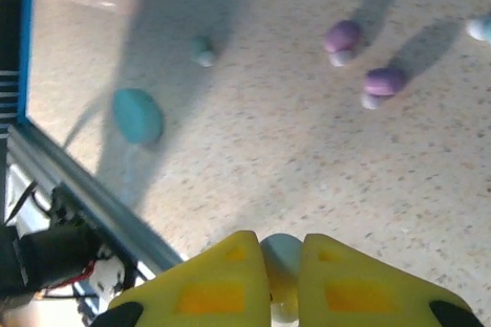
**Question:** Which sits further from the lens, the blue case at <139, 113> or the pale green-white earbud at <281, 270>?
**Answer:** the blue case

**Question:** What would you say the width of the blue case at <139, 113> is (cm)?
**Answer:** about 5.1cm

